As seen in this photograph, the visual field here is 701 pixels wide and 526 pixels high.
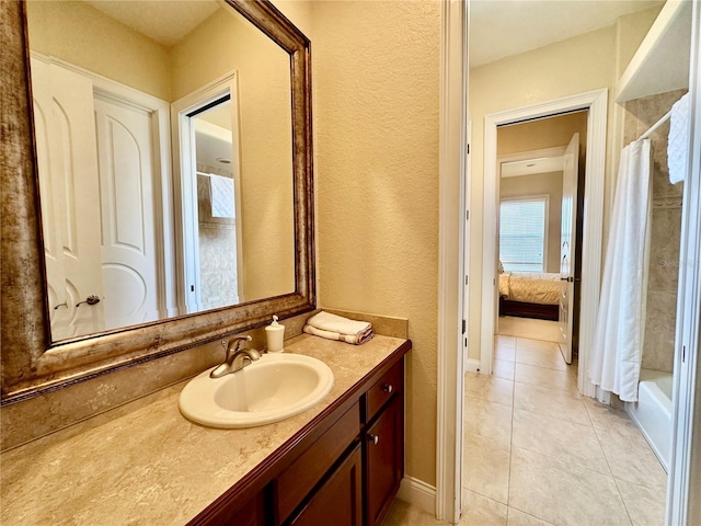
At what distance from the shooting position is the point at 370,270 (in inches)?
56.6

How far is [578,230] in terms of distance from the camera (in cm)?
336

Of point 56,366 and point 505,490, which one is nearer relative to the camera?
point 56,366

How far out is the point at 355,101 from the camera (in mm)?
1433

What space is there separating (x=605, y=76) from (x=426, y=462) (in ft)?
9.71

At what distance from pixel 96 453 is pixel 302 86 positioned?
1607mm

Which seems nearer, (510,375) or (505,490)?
(505,490)

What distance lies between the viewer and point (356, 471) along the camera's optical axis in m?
0.99

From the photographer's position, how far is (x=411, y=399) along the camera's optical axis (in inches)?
53.8

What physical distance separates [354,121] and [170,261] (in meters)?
1.05

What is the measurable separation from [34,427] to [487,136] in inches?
125

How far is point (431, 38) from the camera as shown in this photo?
1.24 metres

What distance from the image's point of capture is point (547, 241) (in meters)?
6.20

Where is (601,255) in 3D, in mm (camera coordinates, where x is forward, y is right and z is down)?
(2242, 1962, -56)

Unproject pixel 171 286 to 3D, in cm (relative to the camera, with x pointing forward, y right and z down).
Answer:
(101, -63, 8)

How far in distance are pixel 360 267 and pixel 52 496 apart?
118cm

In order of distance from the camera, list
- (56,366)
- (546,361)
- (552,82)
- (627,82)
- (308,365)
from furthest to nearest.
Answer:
(546,361) → (552,82) → (627,82) → (308,365) → (56,366)

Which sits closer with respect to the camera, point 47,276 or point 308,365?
point 47,276

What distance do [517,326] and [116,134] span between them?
4875mm

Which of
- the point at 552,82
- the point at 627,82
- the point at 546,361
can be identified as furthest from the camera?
the point at 546,361

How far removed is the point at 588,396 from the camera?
2.30 meters

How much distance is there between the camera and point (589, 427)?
1.93 metres

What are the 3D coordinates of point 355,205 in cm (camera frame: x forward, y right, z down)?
(146, 2, -29)
